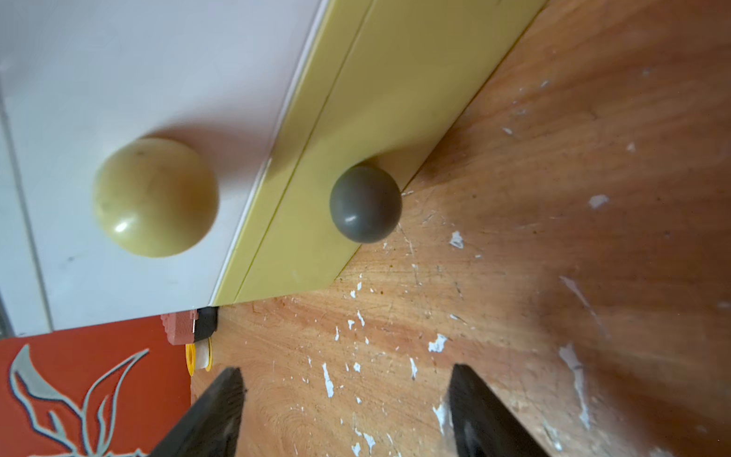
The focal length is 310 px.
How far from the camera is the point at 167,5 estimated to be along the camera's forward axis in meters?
0.060

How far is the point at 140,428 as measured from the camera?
1.836 ft

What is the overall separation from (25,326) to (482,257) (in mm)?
173

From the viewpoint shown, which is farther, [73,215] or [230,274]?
[230,274]

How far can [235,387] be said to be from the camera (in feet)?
0.294

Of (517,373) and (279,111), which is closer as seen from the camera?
(279,111)

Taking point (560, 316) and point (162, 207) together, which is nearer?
point (162, 207)

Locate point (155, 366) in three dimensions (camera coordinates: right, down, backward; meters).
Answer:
(-0.389, 0.237, -0.579)

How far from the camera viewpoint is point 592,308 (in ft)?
0.327

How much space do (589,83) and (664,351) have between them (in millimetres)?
72

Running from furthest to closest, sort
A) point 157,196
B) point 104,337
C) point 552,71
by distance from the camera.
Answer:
point 104,337 → point 552,71 → point 157,196

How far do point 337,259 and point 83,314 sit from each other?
0.114 meters

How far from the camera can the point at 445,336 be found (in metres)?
0.143

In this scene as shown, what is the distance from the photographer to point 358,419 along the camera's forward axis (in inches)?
7.76

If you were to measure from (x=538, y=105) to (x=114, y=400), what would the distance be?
72.6 centimetres

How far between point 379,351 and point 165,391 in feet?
1.964

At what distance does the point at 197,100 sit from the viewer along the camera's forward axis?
0.077 metres

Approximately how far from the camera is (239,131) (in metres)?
0.089

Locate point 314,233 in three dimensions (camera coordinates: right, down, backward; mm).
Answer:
(-25, 2, -150)

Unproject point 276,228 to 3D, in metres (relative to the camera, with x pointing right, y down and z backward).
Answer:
(-0.039, -0.001, -0.134)

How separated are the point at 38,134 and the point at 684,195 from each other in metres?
0.156

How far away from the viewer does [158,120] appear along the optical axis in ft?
0.250

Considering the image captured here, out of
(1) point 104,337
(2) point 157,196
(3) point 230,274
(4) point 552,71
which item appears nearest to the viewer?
(2) point 157,196
